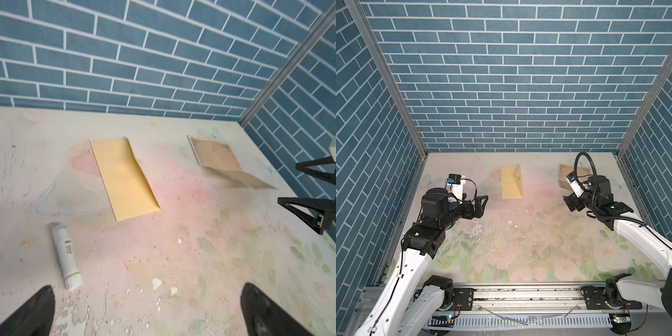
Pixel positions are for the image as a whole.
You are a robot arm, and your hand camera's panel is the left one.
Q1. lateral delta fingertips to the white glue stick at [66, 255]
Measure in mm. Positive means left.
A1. +124

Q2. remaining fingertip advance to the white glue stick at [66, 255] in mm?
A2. 161

